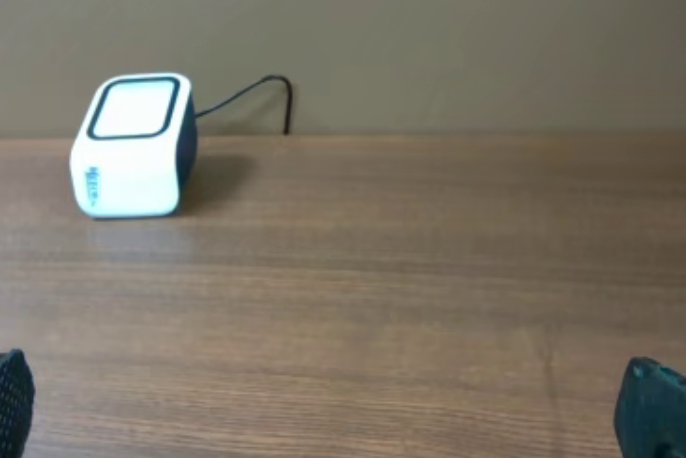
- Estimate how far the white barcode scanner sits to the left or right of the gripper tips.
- left 15.5 cm
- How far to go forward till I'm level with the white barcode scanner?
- 38.1 cm
